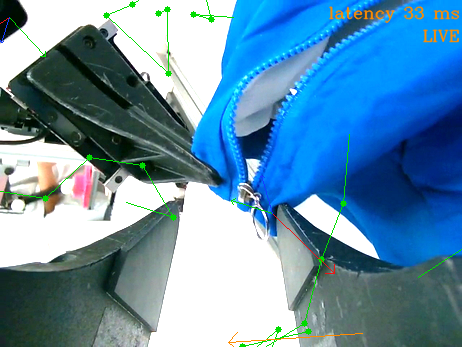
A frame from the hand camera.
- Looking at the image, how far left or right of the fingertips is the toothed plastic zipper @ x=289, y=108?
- 29 millimetres right.
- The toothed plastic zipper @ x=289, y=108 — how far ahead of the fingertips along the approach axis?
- 22 millimetres.
